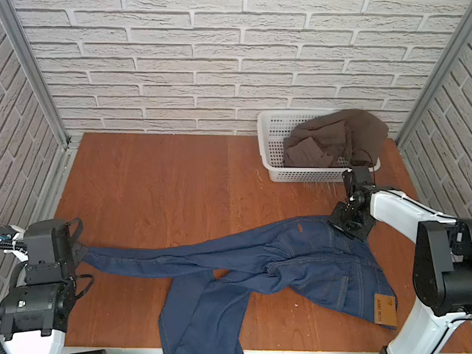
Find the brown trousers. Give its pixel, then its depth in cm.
(343, 137), 113.2 cm
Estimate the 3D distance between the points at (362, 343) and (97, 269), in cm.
63.5
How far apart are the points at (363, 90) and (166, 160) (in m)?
0.69
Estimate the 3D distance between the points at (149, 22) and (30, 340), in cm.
80.5
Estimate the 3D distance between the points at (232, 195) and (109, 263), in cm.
44.9
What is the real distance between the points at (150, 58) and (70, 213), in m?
0.52
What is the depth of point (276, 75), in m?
1.09
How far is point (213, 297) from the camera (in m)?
0.87
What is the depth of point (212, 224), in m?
1.03
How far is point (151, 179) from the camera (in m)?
1.13
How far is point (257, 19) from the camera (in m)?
0.95
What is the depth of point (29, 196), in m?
1.06
